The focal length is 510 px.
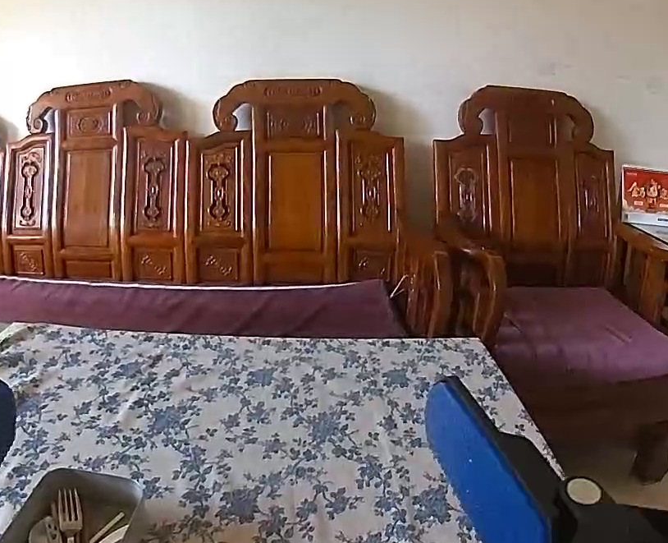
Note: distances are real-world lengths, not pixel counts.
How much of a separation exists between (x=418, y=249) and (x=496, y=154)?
56.8 cm

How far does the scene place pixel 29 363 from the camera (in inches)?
31.28

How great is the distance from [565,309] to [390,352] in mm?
740

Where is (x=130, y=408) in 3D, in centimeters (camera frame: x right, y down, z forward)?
(-30.3, 21.5, 71.1)

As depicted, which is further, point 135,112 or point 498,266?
point 135,112

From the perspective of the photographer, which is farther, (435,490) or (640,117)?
(640,117)

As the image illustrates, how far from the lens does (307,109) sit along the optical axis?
1563 millimetres

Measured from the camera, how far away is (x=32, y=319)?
47.89 inches

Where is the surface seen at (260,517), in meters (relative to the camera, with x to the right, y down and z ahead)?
(-0.072, 0.284, 0.530)

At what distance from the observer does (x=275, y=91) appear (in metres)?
1.545

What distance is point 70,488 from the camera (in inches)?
19.28

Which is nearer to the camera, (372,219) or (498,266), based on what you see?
(498,266)

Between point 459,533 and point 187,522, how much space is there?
12.27 inches

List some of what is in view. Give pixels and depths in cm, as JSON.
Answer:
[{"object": "fork", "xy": [67, 519], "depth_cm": 45.2}]

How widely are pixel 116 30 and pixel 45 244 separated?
805mm

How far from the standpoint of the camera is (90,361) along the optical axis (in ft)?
2.740

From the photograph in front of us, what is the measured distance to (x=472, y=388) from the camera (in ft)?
2.727

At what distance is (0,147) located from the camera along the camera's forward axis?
5.134ft
